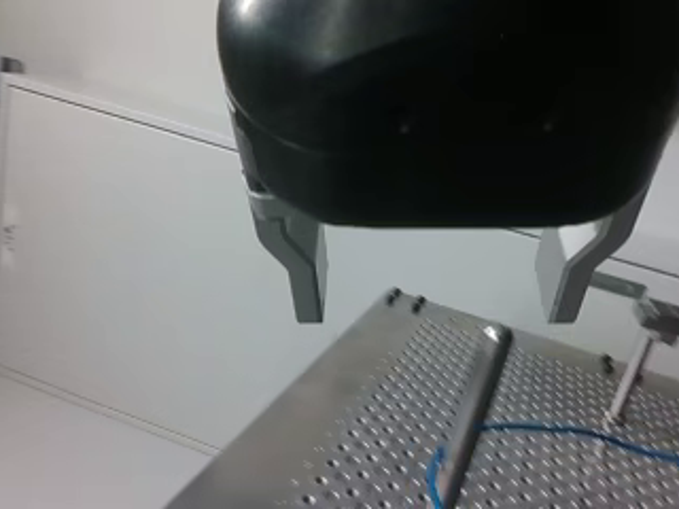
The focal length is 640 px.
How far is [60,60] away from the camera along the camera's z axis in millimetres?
1636

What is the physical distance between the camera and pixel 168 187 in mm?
1349

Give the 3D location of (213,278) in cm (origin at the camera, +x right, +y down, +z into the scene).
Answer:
(-26.1, 5.1, 136.3)

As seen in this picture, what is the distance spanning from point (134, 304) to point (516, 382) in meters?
1.056

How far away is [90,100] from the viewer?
1371 mm

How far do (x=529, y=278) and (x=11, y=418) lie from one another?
1.136 m

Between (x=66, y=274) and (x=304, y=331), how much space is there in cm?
56.1

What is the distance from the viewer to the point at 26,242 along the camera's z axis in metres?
1.490

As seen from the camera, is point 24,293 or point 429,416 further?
point 24,293

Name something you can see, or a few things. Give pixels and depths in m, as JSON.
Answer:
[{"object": "post", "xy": [476, 408], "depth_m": 0.238}]

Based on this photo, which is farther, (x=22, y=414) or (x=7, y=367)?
(x=7, y=367)

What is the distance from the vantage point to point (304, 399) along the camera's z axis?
1.527 feet

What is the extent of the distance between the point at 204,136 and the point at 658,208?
92.6 cm

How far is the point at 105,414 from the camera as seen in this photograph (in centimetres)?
152.8

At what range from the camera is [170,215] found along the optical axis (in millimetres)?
1361

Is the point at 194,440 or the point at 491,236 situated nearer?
the point at 491,236

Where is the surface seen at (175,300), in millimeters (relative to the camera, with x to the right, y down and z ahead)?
(-349, 98, 1405)

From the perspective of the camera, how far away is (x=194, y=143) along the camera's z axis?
1.312 meters
